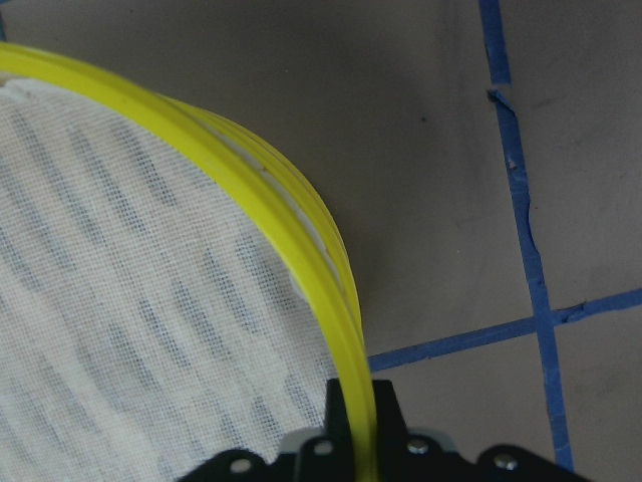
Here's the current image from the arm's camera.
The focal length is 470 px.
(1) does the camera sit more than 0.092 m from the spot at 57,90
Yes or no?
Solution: yes
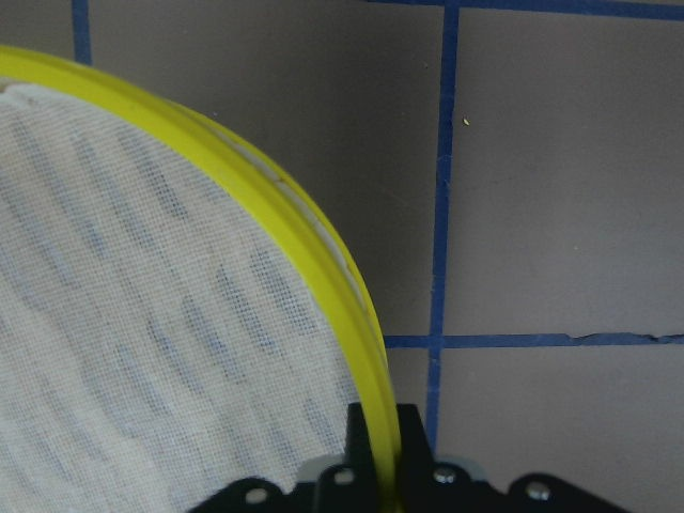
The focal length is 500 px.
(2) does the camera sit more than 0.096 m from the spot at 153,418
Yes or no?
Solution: yes
